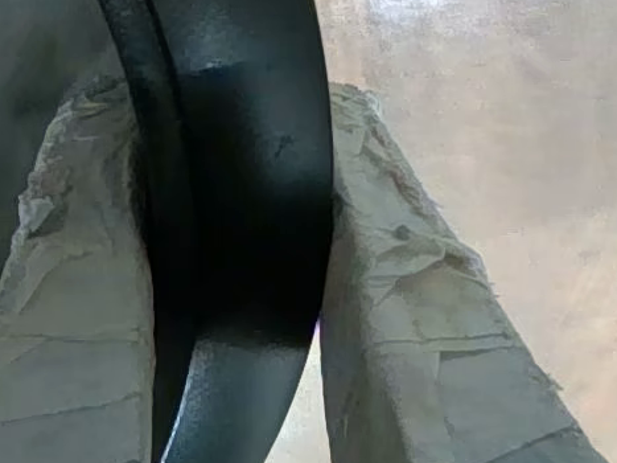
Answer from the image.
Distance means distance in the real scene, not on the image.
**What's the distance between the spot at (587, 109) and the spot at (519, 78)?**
approx. 0.066 meters

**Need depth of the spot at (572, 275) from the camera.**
approx. 0.738 meters

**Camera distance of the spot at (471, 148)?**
approx. 0.650 meters

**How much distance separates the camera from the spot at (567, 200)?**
approx. 0.702 meters

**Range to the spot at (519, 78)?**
approx. 0.637 meters

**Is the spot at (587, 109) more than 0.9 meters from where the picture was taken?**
no

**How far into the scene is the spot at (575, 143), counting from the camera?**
approx. 0.680 meters

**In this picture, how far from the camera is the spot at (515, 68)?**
approx. 0.631 meters

